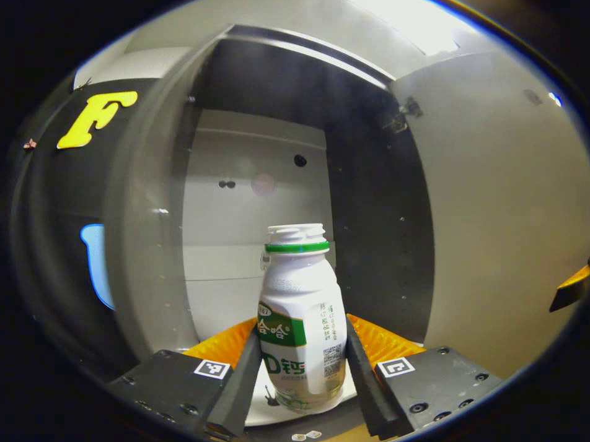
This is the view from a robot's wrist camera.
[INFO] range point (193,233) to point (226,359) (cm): 34
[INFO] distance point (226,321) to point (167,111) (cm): 43
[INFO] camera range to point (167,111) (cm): 12
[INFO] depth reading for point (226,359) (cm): 7
